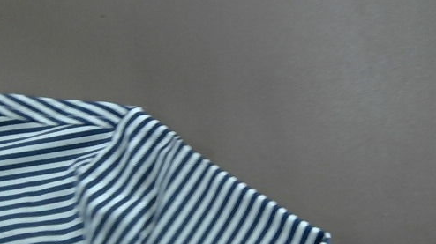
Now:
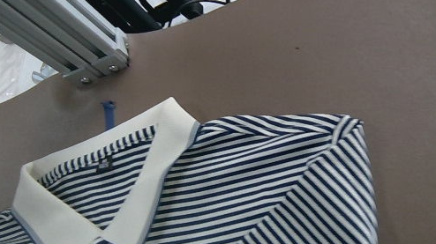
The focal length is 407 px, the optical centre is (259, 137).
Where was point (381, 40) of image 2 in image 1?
[197, 19]
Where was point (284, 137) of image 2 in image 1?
[59, 129]
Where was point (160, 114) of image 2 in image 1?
out of view
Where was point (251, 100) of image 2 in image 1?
[36, 77]
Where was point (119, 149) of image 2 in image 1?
out of view
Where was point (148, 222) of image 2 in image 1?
out of view
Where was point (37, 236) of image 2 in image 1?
out of view
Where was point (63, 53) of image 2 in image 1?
out of view
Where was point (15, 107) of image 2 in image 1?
out of view
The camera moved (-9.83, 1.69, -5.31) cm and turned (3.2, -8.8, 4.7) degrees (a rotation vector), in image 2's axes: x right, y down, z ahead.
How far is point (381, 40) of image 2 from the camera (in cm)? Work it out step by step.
In image 1: (197, 19)
Lens distortion: small
Corrected for the turn = (197, 19) rotated by (-3.2, 8.8, -4.7) degrees = (252, 47)
Shift in x = 252 − 381 = -129 px
Pixels from centre = 252 − 259 = -7 px
Depth = (focal length × move right − pixels from centre × move ahead) / shift = (407 × (-9.83) − (-7) × (-5.31)) / (-129) = (-4000.81 − 37.17) / (-129) = -4037.98 / (-129) = 31.3 cm
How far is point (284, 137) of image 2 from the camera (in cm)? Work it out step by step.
In image 1: (59, 129)
Lens distortion: small
Corrected for the turn = (59, 129) rotated by (-3.2, 8.8, -4.7) degrees = (132, 165)
Shift in x = 132 − 284 = -152 px
Pixels from centre = 132 − 259 = -127 px
Depth = (focal length × move right − pixels from centre × move ahead) / shift = (407 × (-9.83) − (-127) × (-5.31)) / (-152) = (-4000.81 − 674.37) / (-152) = -4675.18 / (-152) = 30.8 cm
